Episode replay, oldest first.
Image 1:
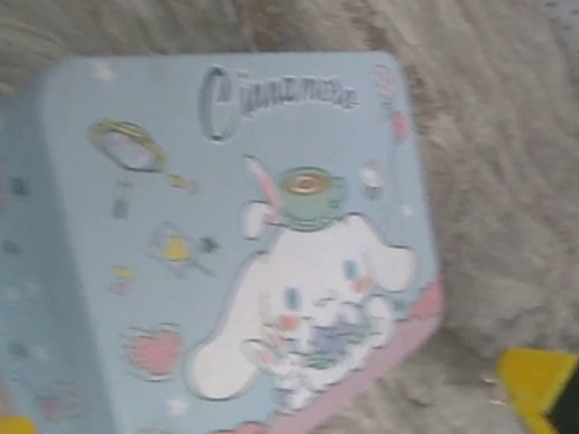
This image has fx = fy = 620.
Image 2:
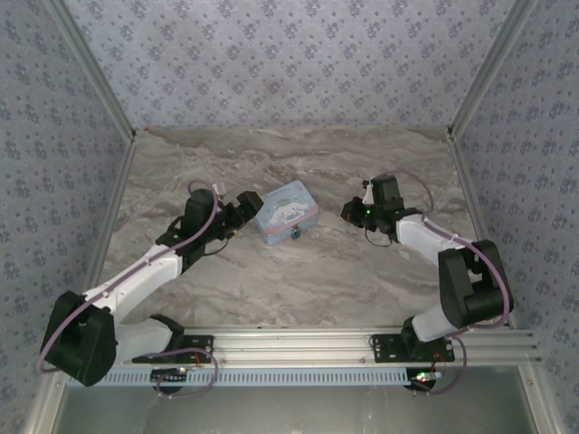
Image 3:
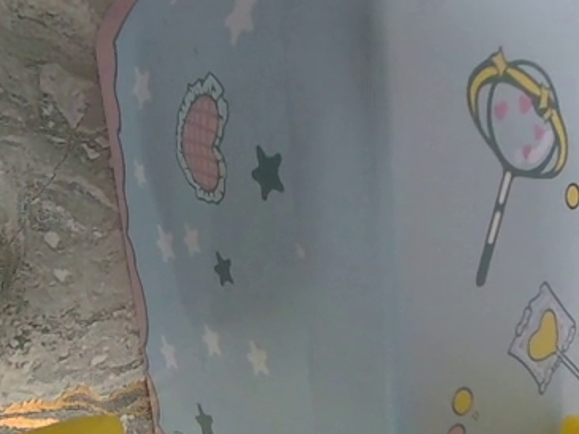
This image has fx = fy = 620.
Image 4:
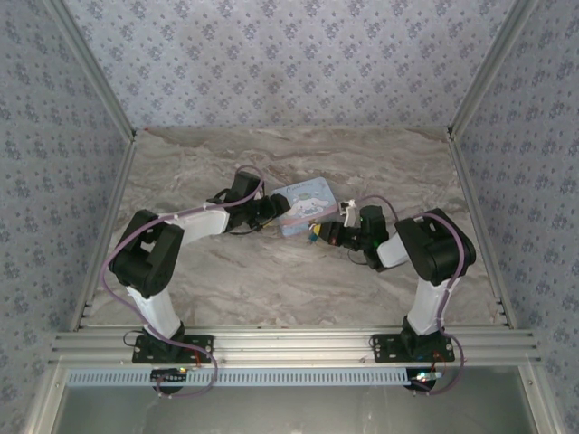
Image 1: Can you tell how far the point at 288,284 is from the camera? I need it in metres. I'd say 0.210 m.
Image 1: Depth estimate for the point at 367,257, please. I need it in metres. Somewhere near 0.246 m.
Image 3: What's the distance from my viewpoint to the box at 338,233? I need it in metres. I'd say 0.067 m.
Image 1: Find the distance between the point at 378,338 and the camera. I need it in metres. Approximately 0.248 m.
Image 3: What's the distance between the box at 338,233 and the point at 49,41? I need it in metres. That's roughly 0.070 m.
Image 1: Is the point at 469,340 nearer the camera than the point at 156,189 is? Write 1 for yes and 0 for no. 0
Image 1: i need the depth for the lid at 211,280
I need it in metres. It's 0.186 m away.
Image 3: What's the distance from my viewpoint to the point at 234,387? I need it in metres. Looks like 0.096 m.
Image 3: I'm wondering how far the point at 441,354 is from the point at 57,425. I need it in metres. I'd say 0.054 m.
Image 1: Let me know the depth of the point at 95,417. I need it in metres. 0.166 m.
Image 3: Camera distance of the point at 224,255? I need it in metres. 0.089 m.
